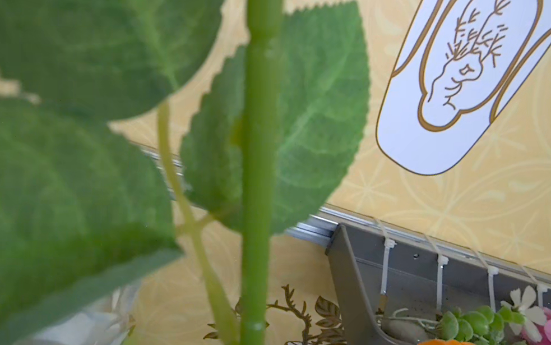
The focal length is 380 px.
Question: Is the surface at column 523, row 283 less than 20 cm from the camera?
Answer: nope

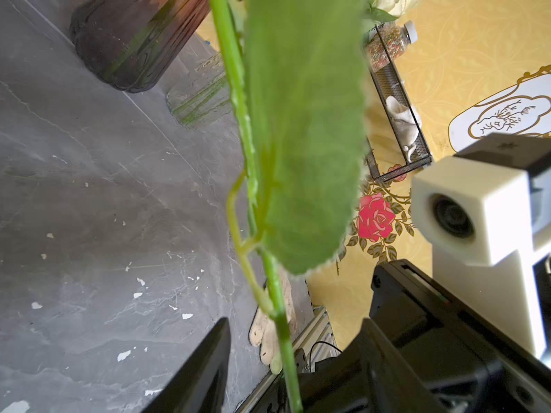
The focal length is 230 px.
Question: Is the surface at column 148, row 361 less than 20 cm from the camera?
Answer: nope

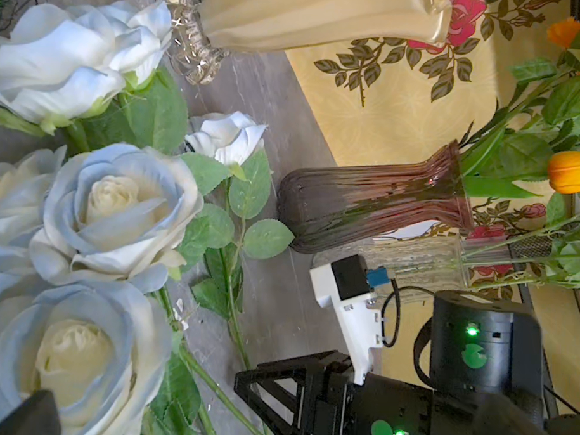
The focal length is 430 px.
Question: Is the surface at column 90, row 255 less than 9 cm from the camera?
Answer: nope

